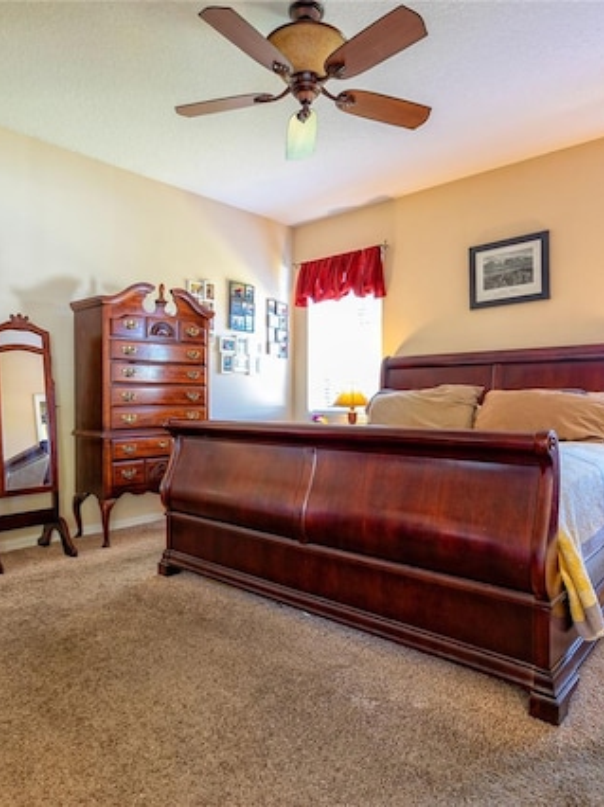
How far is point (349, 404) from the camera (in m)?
4.602
